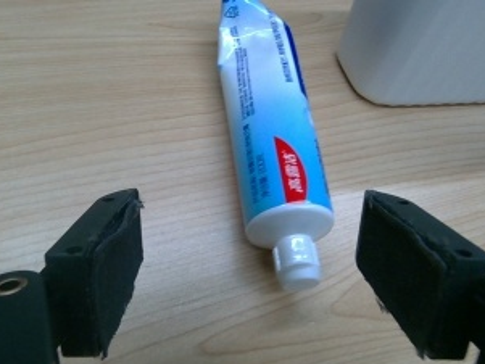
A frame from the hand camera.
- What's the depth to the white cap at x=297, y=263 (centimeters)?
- approx. 13.5 centimeters
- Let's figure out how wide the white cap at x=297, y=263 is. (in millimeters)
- approx. 18 millimeters
